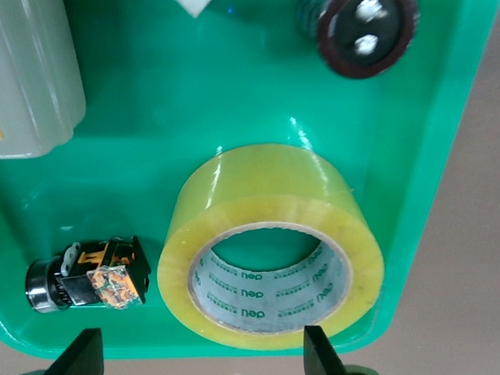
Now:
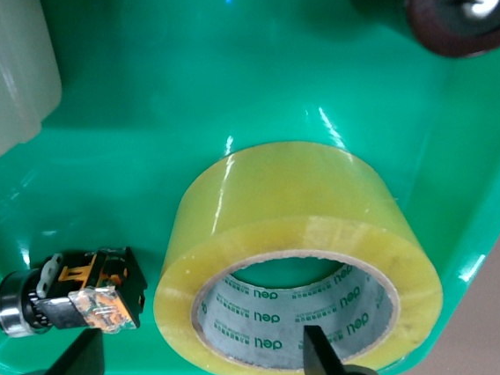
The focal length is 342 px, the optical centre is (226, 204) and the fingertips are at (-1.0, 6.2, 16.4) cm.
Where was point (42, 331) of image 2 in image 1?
[64, 308]
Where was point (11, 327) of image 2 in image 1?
[39, 304]
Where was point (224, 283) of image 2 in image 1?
[215, 265]
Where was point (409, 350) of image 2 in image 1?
[365, 310]
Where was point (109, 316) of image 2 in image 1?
[120, 293]
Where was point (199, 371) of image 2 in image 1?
[195, 344]
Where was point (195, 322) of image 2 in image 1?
[190, 287]
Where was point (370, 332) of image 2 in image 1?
[333, 296]
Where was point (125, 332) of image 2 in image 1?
[133, 308]
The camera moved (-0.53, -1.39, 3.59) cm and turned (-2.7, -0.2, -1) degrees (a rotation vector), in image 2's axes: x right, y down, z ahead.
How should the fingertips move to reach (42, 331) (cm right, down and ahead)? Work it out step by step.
Match in image 1: (64, 308)
Lens distortion: small
With the camera's turn undone = (64, 308) rotated by (2.7, 0.2, 1) degrees = (66, 288)
Disparity in y = 288 − 331 = -43 px
Pixels from centre = 288 − 204 = 84 px
Depth = (focal length × move down − pixels from centre × move ahead) ÷ disparity = (342 × (-1.39) − 84 × 3.59) ÷ (-43) = (-475.38 − 301.56) ÷ (-43) = -776.94 ÷ (-43) = 18.1 cm
Right of the camera = (x − centre x) × depth ÷ focal length = (42 − 226) × 18.1 ÷ 342 = -9.7 cm
Down from the camera = (y − centre y) × depth ÷ focal length = (331 − 204) × 18.1 ÷ 342 = 6.7 cm
From the fingertips = (right, down, depth) − fingertips = (-9.7, 6.7, 18.1) − (-1.0, 6.2, 16.4) = (-8.7, 0.5, 1.7) cm
Would the fingertips close on that exact spot? no
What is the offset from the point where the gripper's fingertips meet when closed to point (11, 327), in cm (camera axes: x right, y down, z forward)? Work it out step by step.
Match in image 1: (39, 304)
Lens distortion: small
With the camera's turn undone = (39, 304) rotated by (2.7, 0.2, 1) degrees = (41, 283)
Disparity in y = 283 − 327 = -44 px
Pixels from centre = 283 − 204 = 79 px
Depth = (focal length × move down − pixels from centre × move ahead) ÷ disparity = (342 × (-1.39) − 79 × 3.59) ÷ (-44) = (-475.38 − 283.61) ÷ (-44) = -758.99 ÷ (-44) = 17.2 cm
Right of the camera = (x − centre x) × depth ÷ focal length = (11 − 226) × 17.2 ÷ 342 = -10.8 cm
Down from the camera = (y − centre y) × depth ÷ focal length = (327 − 204) × 17.2 ÷ 342 = 6.2 cm
From the fingertips = (right, down, depth) − fingertips = (-10.8, 6.2, 17.2) − (-1.0, 6.2, 16.4) = (-9.8, 0.0, 0.8) cm
Would the fingertips close on that exact spot? no
